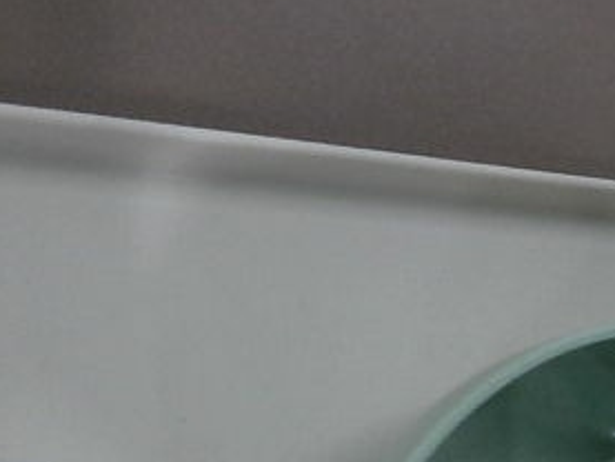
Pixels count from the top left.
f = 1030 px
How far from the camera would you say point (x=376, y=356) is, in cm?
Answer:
About 23.8 cm from the camera.
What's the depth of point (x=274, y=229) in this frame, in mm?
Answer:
It's about 234 mm away.
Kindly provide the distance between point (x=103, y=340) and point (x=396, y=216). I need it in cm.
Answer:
Looks like 7.1 cm.
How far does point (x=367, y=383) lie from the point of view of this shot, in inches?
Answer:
Its depth is about 9.3 in.
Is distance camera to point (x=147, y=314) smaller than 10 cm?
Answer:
No.
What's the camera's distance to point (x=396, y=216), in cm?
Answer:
Point (x=396, y=216) sits about 24.2 cm away.
